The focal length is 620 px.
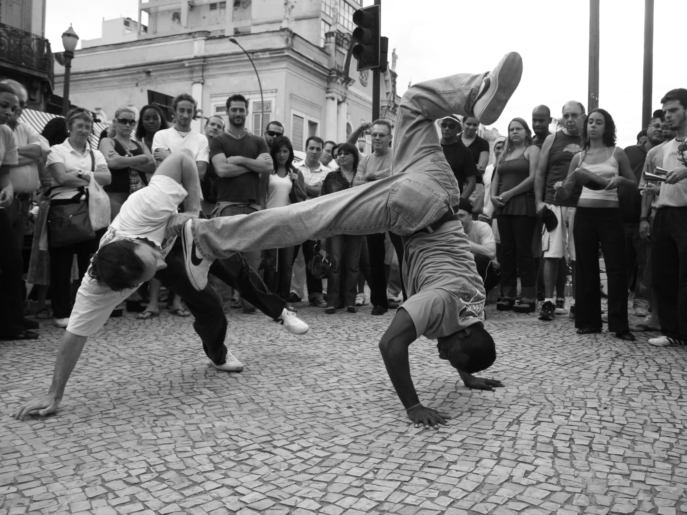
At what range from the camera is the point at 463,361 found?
3618 millimetres

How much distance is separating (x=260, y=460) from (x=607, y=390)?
2.51 m

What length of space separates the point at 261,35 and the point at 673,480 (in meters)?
27.7

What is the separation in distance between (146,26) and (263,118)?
17688 mm

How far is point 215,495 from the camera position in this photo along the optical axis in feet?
8.92

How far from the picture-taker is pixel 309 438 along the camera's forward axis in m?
3.39

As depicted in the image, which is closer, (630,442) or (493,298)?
(630,442)

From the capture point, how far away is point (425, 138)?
3.92 metres

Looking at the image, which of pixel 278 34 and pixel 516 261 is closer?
pixel 516 261

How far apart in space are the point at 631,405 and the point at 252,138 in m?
5.08

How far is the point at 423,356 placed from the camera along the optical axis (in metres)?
5.38

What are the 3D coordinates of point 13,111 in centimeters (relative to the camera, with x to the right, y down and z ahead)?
(-288, -127, 546)

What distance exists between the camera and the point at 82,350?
15.1 feet

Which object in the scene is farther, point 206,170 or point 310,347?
point 206,170

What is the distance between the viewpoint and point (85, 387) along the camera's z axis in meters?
4.34

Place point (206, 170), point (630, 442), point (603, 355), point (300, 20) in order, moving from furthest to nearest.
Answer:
point (300, 20) > point (206, 170) > point (603, 355) > point (630, 442)

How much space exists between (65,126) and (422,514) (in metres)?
6.01

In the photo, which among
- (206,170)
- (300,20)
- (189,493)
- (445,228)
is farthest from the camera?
(300,20)

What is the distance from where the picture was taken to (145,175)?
23.5 ft

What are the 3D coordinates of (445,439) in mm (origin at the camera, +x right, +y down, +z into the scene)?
(558, 993, 3347)

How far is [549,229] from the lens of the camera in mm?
7240

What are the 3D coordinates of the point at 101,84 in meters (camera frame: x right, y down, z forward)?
(-11.93, -8.53, 30.83)

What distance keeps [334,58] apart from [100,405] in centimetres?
2884
